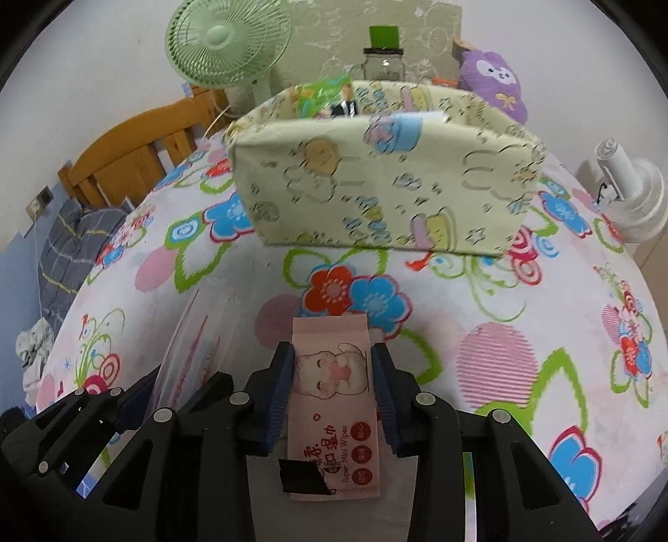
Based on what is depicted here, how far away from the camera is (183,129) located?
511 mm

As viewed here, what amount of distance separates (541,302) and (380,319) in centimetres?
12.4

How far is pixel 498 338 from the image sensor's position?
13.2 cm

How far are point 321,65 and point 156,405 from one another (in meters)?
0.634

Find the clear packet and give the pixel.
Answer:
(188,346)

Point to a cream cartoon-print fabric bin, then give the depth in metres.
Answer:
(384, 182), 0.134 metres

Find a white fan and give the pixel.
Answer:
(631, 195)

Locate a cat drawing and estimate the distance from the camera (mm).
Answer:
(332, 387), 108 mm

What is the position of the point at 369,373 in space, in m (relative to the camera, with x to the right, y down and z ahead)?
(0.017, 0.040, 0.110)

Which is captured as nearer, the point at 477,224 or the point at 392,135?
the point at 392,135

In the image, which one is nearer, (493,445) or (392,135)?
(493,445)

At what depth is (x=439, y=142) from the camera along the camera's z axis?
10.8 centimetres

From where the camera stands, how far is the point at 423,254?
0.575ft

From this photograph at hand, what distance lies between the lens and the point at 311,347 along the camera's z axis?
120 mm

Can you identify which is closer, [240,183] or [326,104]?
[240,183]

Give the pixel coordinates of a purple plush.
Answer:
(497, 84)

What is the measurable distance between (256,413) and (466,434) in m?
0.067

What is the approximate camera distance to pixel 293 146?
12.0 centimetres

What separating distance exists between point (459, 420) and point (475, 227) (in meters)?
0.125

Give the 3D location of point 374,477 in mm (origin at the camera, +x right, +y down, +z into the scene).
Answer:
(18, 84, 88)

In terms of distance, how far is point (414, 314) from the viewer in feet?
0.491

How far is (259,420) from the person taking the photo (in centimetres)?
7.0
